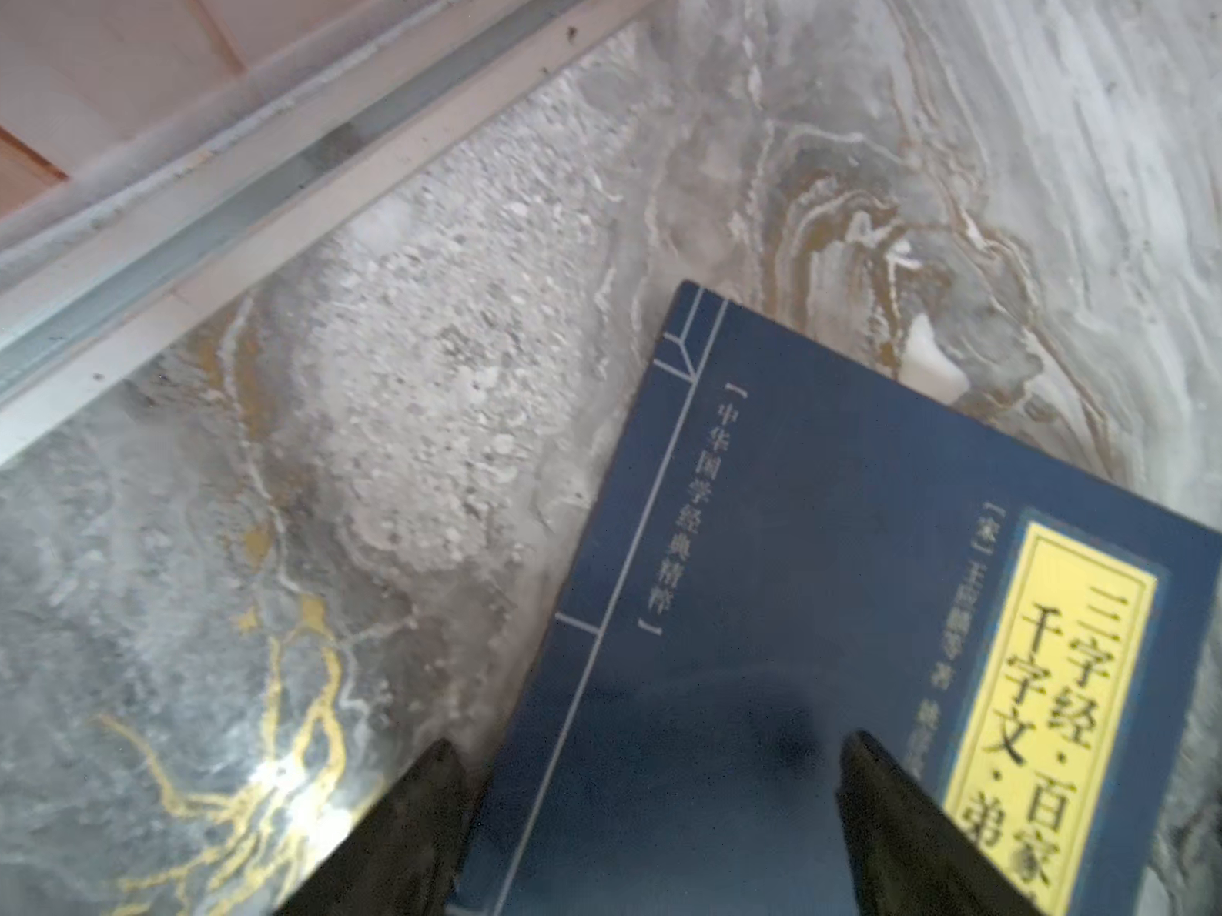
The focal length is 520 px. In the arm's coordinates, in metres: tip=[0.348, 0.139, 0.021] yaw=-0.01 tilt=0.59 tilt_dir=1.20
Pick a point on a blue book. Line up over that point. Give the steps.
Blue book: at (843, 564)
Spot straight below the gripper: (644, 760)
Gap right in the image ≈ 0.041 m
Gap up in the image ≈ 0.032 m
Image right, in the arm's axes = (cos(yaw), sin(yaw)) = (cos(-0.01), sin(-0.01)) = (1.000, -0.010)
Image up, in the arm's axes = (-sin(yaw), cos(yaw)) = (0.010, 1.000)
Move = gap right × image right + gap up × image up = 0.041 × (1.000, -0.010) + 0.032 × (0.010, 1.000) = (0.041, 0.032) m
Goal = tip + move = (0.348, 0.139) + (0.041, 0.032) = (0.389, 0.171) m
Length of the move = √(0.041² + 0.032²) = 0.052 m
Lined up before moving (within 0.02 m)? 0.052 ≥ 0.02, so no
